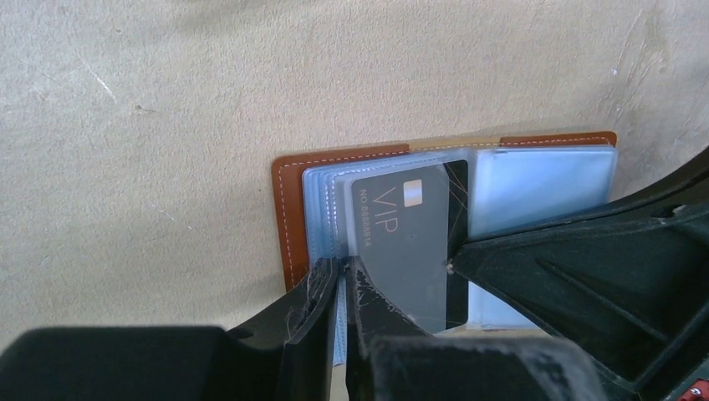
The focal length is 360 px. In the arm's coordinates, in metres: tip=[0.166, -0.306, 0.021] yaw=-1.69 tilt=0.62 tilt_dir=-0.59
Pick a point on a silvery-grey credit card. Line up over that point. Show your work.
Silvery-grey credit card: pixel (410, 204)
Spot straight below the gripper: (333, 252)
Error right in the image ≈ 0.033 m
Error up in the image ≈ 0.022 m
Image right, in the arm's axes = (cos(yaw), sin(yaw)) = (cos(-1.69), sin(-1.69)) = (-0.119, -0.993)
Image up, in the arm's axes = (-sin(yaw), cos(yaw)) = (0.993, -0.119)
Move = error right × image right + error up × image up = 0.033 × (-0.119, -0.993) + 0.022 × (0.993, -0.119) = (0.018, -0.035) m
New position = tip + move = (0.166, -0.306) + (0.018, -0.035) = (0.184, -0.341) m
Length of the move = √(0.018² + (-0.035)²) = 0.039 m
Lined up to begin with (within 0.02 m)? 0.039 ≥ 0.02, so no
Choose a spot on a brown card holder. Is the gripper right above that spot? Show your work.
Brown card holder: pixel (288, 166)
Spot straight below the gripper: (333, 252)
Error right in the image ≈ -0.018 m
Error up in the image ≈ 0.040 m
Image right, in the arm's axes = (cos(yaw), sin(yaw)) = (cos(-1.69), sin(-1.69)) = (-0.119, -0.993)
Image up, in the arm's axes = (-sin(yaw), cos(yaw)) = (0.993, -0.119)
Move = error right × image right + error up × image up = -0.018 × (-0.119, -0.993) + 0.040 × (0.993, -0.119) = (0.042, 0.013) m
New position = tip + move = (0.166, -0.306) + (0.042, 0.013) = (0.208, -0.293) m
Length of the move = √(0.042² + 0.013²) = 0.044 m
Lined up (within 0.02 m)? 0.044 ≥ 0.02, so no
